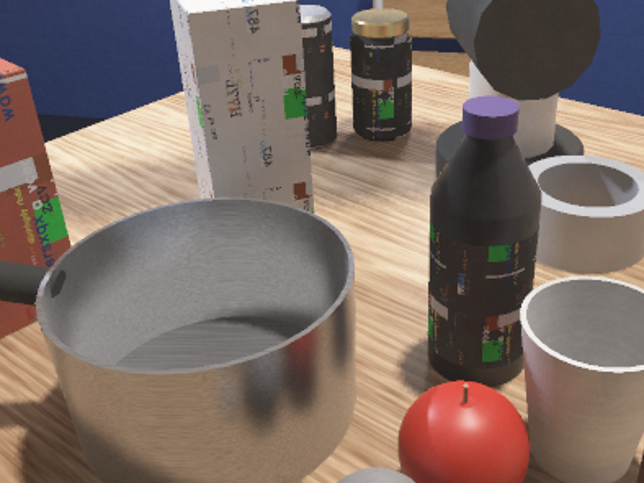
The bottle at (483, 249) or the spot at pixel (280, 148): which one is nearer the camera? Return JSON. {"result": "bottle at (483, 249)"}
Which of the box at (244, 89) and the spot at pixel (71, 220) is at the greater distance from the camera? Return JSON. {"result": "spot at pixel (71, 220)"}
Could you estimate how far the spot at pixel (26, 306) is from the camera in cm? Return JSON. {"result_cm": 55}
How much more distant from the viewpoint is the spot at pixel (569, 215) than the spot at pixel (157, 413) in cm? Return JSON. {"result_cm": 18}
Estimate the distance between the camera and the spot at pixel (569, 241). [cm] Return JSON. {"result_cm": 56}
